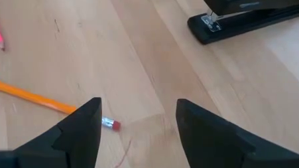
1. How far does the orange pencil at pixel [19, 91] lie from the point of view of this shot? Report lengths in mm. No need to be exact. Digits only.
201
2. Give me the side offset to the orange pencil at pixel [19, 91], measured from the fingertips. Report lengths in mm. No need to be exact. Digits only. Use signs: + is left.
104
